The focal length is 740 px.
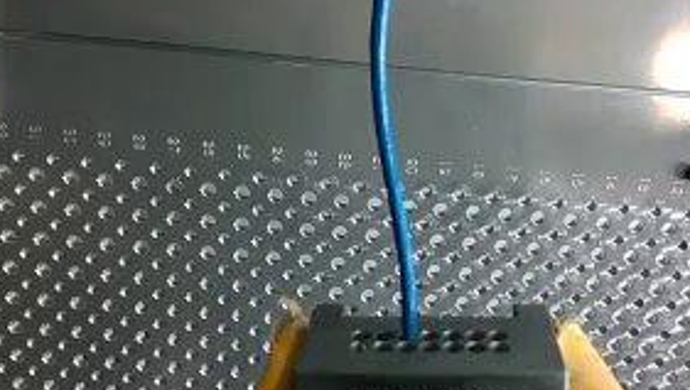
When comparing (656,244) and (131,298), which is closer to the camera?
(656,244)

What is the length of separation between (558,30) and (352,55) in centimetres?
11.6

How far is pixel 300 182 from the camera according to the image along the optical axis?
447 mm

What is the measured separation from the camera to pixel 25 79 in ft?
1.465

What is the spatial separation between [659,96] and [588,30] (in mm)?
57

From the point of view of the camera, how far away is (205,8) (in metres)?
0.428

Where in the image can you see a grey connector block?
[430, 386]

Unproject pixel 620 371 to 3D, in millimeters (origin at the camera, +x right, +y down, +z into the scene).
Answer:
(178, 114, 458)

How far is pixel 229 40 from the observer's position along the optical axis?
43.1 cm

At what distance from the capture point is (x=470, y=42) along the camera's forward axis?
0.419m

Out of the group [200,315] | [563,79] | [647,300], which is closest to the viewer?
[563,79]

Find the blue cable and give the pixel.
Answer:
(386,141)

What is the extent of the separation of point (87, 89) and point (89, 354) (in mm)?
168

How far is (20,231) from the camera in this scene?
0.470m

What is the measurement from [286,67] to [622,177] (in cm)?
20.7

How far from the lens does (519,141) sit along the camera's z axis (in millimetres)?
429

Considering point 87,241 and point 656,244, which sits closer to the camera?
point 656,244

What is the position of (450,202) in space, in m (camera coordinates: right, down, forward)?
(0.063, 0.004, 0.442)

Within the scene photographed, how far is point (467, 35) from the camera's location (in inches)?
16.45
